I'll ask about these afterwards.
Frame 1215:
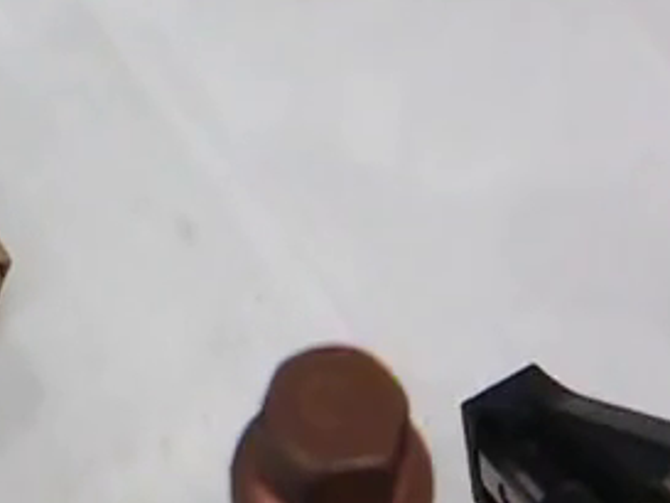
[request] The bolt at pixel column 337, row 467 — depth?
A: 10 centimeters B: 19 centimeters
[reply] A
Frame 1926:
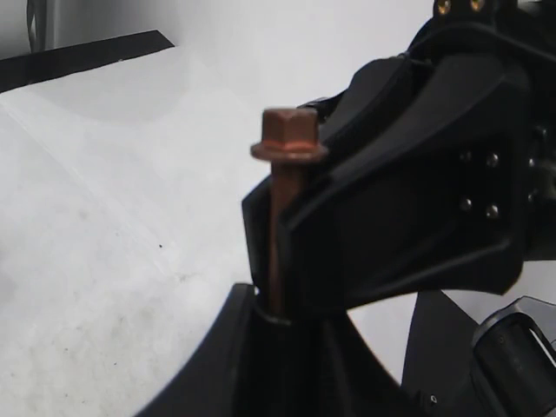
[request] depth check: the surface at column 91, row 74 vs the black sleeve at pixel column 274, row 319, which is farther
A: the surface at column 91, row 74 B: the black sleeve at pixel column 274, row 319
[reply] A
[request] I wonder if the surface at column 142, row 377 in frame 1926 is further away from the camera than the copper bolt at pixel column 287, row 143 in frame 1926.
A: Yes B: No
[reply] A
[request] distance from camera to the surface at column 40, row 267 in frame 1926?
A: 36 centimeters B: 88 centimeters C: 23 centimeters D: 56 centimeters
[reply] A
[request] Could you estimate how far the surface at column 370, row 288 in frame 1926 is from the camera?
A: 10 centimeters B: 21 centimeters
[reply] A
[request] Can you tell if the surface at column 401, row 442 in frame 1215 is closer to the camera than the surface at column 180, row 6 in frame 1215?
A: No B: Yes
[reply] B
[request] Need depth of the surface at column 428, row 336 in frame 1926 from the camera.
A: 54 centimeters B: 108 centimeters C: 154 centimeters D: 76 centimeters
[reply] A
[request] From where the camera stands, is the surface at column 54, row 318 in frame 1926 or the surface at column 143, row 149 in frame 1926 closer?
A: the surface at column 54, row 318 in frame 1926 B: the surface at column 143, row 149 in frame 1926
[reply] A
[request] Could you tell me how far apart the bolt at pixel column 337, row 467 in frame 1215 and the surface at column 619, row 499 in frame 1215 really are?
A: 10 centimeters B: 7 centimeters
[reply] A
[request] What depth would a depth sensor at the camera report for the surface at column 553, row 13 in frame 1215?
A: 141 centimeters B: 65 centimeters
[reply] B
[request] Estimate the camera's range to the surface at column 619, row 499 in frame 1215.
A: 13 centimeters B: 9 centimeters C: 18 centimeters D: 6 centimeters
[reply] C
